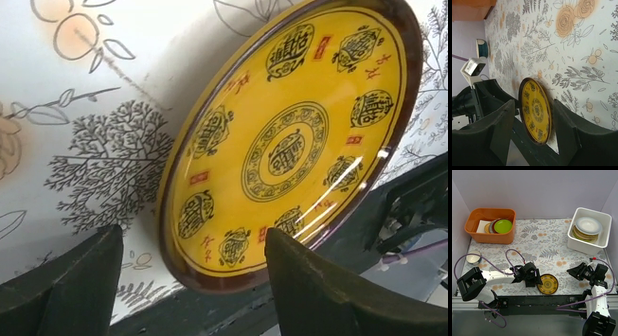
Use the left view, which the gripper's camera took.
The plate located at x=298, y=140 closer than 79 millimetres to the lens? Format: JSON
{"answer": false}
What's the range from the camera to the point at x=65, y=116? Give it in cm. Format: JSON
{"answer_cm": 10.9}
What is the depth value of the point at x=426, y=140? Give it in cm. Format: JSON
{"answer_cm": 29.2}
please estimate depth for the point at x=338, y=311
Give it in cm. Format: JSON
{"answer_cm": 7.6}
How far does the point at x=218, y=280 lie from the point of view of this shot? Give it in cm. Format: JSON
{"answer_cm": 18.7}
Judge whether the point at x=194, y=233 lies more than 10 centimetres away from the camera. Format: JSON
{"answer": true}
